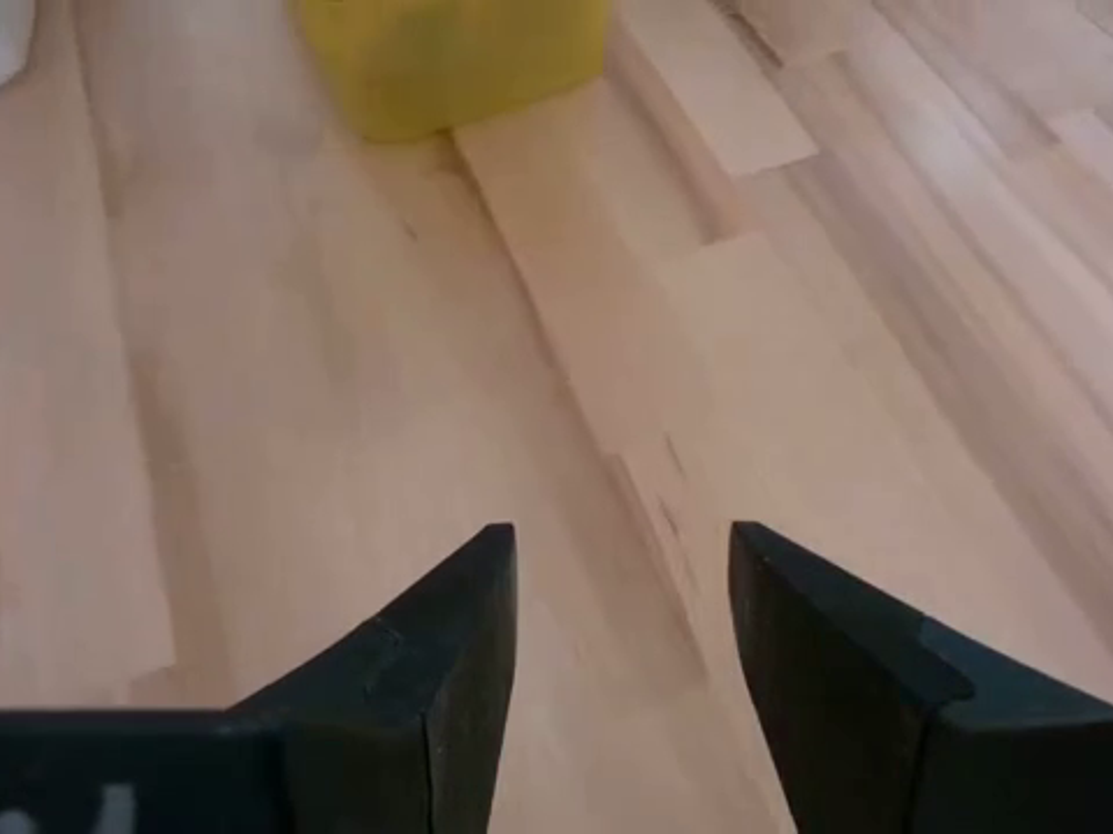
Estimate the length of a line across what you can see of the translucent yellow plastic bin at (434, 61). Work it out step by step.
Actual span ≈ 11.0 cm
Edges: (325, 70), (599, 70)
Span in the image = 599 − 325 = 274 px
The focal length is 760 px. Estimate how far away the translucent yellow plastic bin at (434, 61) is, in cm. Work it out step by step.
Distance = focal length × actual span ÷ span in the image = 760 × 11.0 ÷ 274 = 30.5 cm
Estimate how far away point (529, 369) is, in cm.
25.5
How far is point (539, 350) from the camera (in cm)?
25.8
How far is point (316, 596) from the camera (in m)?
0.220
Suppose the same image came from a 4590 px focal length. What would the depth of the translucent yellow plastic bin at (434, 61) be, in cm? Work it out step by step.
Distance = focal length × actual span ÷ span in the image = 4590 × 11.0 ÷ 274 = 184.3 cm
